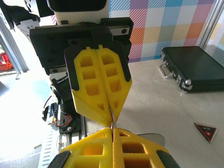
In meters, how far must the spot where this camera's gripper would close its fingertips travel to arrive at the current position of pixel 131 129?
0.37

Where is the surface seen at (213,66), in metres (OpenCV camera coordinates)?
(0.446, -0.080, 0.589)

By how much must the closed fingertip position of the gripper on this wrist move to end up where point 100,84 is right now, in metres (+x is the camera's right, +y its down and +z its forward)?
(-0.009, -0.035, 0.018)

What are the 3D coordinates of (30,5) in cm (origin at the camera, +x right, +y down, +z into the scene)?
(-13.5, -13.2, 22.9)

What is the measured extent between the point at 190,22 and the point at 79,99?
0.85 m

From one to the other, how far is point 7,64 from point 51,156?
60.8cm

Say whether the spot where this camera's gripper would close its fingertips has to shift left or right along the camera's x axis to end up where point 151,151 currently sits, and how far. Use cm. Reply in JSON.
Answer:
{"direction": "right", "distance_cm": 1.7}

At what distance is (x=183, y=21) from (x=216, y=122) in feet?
1.73

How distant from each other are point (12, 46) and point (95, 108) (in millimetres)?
691

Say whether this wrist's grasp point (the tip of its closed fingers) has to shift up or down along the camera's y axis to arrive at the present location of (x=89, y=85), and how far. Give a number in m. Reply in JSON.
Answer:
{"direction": "up", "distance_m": 0.034}

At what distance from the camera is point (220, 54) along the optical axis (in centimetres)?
72.9

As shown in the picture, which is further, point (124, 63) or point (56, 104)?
point (56, 104)

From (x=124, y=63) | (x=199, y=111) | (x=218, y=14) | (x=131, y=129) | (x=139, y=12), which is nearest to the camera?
(x=124, y=63)

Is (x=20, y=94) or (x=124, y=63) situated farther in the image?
(x=20, y=94)

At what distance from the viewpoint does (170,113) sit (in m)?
0.49

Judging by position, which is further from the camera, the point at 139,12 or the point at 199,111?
the point at 139,12

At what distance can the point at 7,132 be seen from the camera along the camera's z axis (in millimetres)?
441

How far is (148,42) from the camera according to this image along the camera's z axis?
2.470ft

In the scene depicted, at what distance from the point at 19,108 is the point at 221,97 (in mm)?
784

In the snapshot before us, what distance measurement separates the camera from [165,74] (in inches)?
25.63

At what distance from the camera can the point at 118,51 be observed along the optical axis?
0.12 meters

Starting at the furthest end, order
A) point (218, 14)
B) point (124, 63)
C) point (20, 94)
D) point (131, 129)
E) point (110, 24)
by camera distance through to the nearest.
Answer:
point (218, 14)
point (20, 94)
point (131, 129)
point (110, 24)
point (124, 63)

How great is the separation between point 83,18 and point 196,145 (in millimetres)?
452

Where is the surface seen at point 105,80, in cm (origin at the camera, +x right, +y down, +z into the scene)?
(-0.4, -0.4, 11.3)

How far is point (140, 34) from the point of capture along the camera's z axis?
2.336ft

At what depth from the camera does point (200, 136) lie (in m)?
0.42

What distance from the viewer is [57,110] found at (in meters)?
0.51
